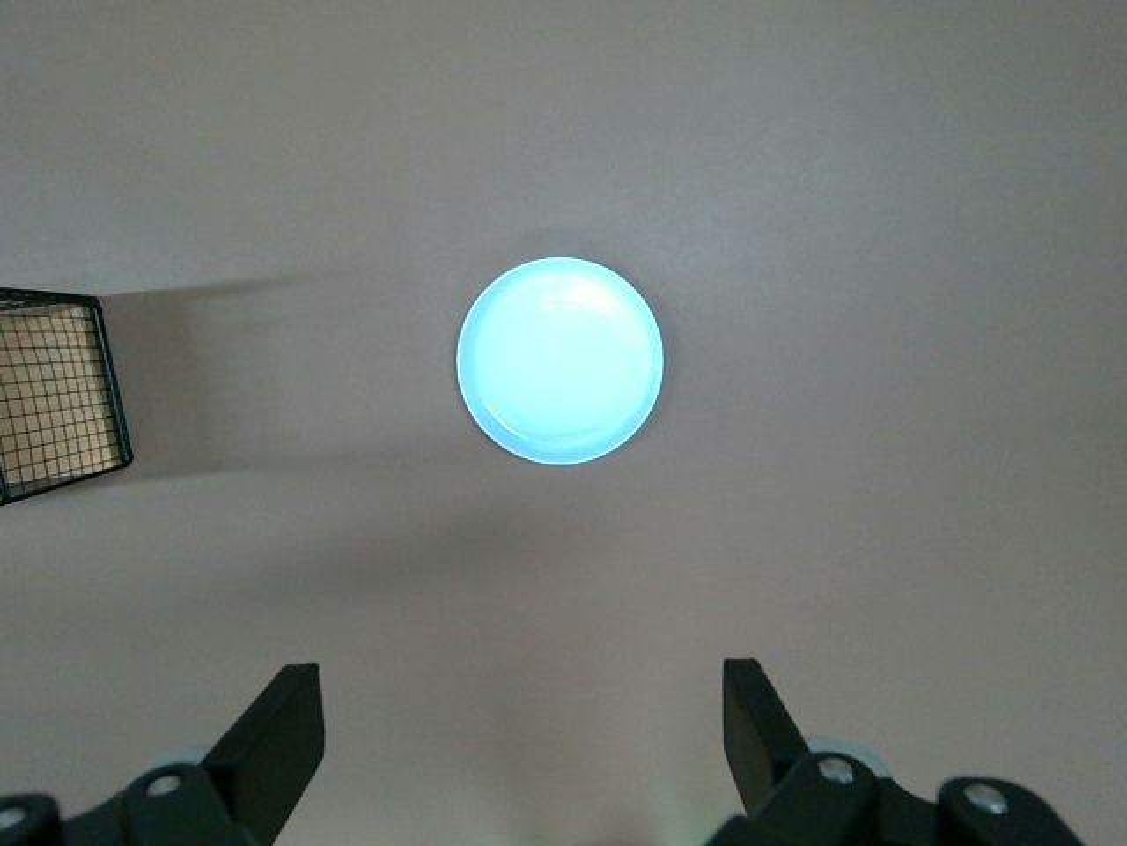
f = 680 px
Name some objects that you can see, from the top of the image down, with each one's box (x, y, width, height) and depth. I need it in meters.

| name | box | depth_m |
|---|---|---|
| light blue plate | [456, 257, 208, 208] | 0.624 |
| black wire basket | [0, 287, 132, 219] | 0.575 |

